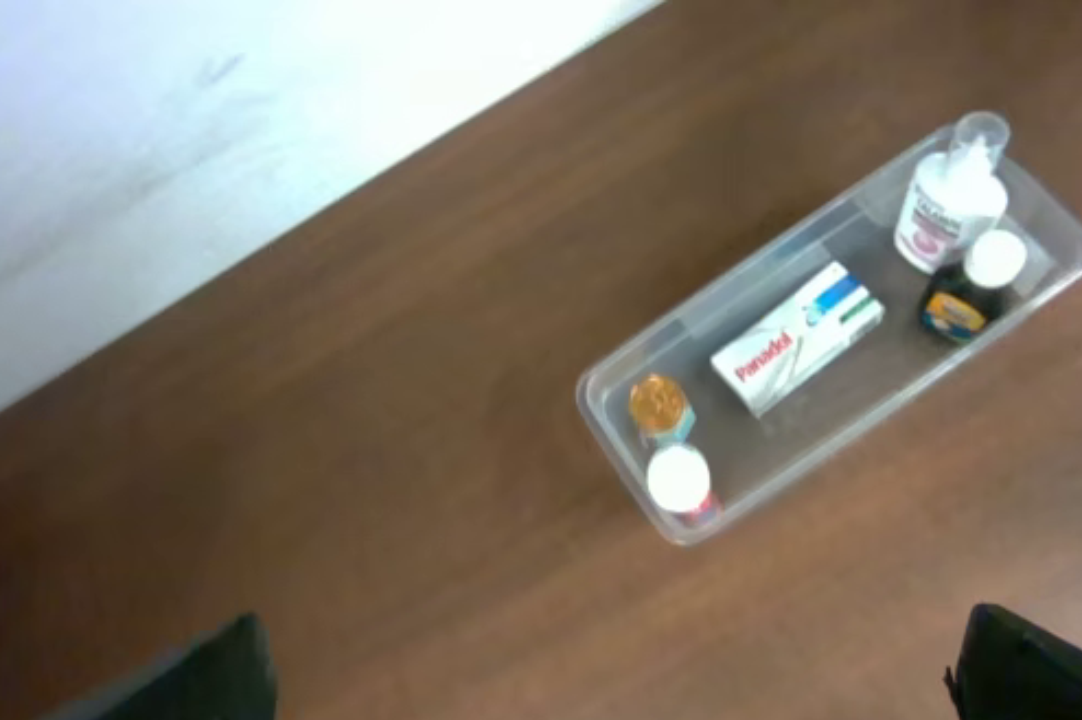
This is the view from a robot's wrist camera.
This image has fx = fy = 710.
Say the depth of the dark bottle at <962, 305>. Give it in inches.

18.4

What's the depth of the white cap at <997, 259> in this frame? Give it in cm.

42.0

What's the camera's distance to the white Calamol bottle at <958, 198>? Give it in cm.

45.4

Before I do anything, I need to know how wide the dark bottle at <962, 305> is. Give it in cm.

4.6

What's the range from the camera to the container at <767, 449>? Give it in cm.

53.2

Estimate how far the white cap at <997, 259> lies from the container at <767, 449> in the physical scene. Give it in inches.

7.9

